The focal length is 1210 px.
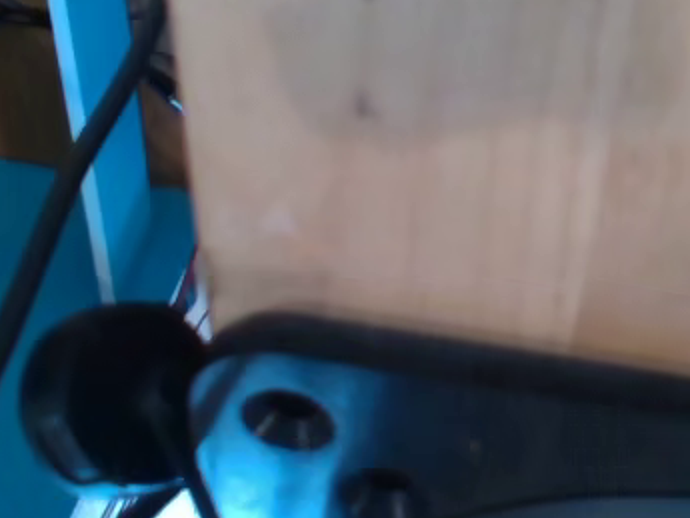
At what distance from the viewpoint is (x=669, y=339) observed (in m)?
0.137

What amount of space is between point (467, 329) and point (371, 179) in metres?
0.024

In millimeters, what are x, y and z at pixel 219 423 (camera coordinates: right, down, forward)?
(-16, 21, 158)

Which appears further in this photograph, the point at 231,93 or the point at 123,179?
the point at 123,179

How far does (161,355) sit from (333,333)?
0.098 ft

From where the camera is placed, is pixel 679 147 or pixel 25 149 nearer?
pixel 679 147

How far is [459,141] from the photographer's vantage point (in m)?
0.124

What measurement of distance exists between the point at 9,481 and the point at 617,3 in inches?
45.02

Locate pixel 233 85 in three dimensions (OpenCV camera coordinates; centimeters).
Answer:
(-1.1, -1.8, 12.6)

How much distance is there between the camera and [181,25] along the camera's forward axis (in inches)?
4.81

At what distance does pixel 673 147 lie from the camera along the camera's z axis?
0.389ft

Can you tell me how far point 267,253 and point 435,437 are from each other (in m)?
0.031

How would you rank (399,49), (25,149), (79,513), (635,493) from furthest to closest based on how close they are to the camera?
(25,149), (79,513), (635,493), (399,49)

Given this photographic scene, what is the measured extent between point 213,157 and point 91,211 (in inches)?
45.10

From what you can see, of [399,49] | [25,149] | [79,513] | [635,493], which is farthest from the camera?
[25,149]

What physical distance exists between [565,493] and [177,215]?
1265 millimetres

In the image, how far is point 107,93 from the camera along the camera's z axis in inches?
47.09

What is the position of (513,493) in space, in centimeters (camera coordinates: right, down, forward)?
(2.1, 3.0, 15.3)

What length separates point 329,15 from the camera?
117 millimetres

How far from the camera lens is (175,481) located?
0.166 m

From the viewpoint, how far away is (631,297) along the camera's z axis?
13.4 centimetres

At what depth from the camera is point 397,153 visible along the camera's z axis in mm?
127

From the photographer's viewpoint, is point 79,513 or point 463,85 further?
point 79,513
